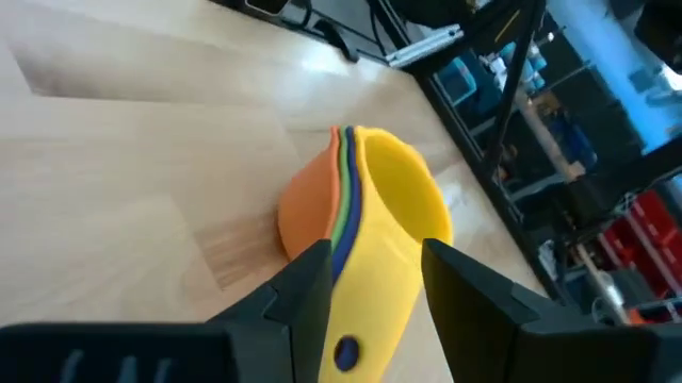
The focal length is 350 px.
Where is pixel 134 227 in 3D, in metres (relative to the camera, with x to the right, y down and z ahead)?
(-0.077, 0.012, 0.127)

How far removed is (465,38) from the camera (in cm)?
58.4

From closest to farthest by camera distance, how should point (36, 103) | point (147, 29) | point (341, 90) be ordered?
point (36, 103) < point (147, 29) < point (341, 90)

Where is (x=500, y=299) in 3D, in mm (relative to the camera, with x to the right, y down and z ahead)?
(31, 20, 66)

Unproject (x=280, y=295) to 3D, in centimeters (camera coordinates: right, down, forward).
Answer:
(-1.2, 2.0, 6.8)

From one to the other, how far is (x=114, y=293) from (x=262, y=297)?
0.075 metres

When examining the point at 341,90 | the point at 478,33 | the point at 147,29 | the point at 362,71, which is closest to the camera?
the point at 147,29

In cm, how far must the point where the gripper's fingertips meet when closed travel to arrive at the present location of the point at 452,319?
3.3

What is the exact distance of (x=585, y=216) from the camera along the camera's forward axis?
0.534 meters

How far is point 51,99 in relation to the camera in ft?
0.418

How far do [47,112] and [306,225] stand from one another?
0.345ft

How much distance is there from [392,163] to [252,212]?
3.06 inches

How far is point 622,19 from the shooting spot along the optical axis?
300 millimetres

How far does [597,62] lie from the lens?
12.251ft

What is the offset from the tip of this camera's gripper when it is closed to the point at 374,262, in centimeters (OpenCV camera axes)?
(0.1, 0.5, 1.1)

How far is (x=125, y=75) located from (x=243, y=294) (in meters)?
0.114

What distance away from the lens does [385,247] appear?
0.413 feet

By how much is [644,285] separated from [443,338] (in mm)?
4199

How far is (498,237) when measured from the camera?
1.721ft

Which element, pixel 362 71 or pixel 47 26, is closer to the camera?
pixel 47 26

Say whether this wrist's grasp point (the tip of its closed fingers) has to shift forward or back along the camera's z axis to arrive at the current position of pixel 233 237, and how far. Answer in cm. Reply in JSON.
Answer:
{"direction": "forward", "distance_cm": 5.0}

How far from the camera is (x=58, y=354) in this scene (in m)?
0.036

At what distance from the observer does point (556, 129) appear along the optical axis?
2.471 metres

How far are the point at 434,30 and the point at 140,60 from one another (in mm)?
539

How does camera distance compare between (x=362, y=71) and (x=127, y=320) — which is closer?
(x=127, y=320)

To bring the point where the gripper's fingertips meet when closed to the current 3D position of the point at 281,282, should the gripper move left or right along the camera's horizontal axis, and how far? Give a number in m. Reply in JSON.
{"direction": "left", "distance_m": 0.023}

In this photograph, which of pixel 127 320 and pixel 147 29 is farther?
pixel 147 29
